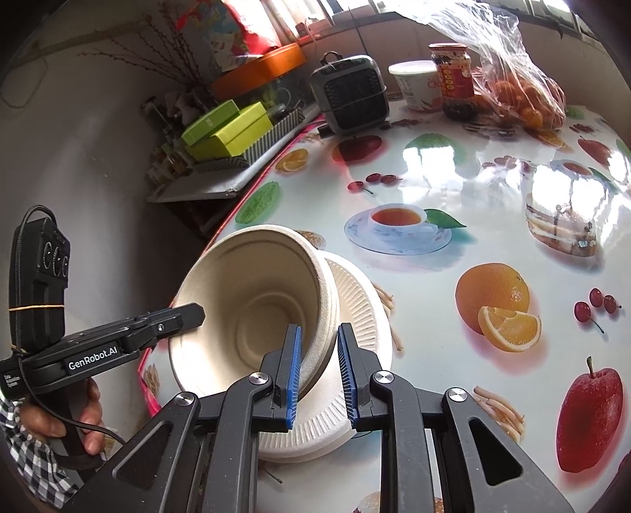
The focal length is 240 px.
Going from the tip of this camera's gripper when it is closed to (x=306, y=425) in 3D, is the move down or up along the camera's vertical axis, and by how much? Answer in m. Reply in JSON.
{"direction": "down", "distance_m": 0.062}

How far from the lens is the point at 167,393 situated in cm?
22.9

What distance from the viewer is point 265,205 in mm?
351

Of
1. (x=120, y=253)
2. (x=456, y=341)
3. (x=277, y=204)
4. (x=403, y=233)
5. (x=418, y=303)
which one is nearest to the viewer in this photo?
(x=456, y=341)

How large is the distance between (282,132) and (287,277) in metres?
0.49

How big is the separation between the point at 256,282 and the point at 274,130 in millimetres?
467

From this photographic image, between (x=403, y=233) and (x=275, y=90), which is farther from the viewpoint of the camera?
(x=275, y=90)

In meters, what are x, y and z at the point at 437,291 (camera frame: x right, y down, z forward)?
(0.097, 0.018, 0.174)

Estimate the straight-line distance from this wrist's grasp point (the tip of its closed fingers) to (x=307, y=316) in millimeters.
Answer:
43

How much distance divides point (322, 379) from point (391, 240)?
13.9 cm

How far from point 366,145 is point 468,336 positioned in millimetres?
314

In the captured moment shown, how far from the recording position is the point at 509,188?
190mm

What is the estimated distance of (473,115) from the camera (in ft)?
0.91

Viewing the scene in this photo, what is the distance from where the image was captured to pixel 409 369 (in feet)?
0.50

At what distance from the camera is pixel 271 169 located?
1.367 feet

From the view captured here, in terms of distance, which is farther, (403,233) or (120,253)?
(120,253)

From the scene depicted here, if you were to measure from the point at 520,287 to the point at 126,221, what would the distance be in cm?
120.9

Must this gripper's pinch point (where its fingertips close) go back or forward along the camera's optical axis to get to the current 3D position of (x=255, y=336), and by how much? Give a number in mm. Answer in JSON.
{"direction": "forward", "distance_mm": 55}

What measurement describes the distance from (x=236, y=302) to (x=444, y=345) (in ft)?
0.54

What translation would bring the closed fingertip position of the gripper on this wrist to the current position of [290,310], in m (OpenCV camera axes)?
(-0.019, -0.005, 0.052)

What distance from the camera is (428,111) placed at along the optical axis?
0.34 meters

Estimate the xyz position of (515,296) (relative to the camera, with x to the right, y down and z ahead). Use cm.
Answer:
(15.5, 2.2, 14.0)

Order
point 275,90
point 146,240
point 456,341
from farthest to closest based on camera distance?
point 146,240 → point 275,90 → point 456,341

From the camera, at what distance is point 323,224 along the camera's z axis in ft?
0.89

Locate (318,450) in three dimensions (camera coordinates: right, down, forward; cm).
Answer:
(0.2, 11.5, 12.3)

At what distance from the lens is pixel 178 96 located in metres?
0.69
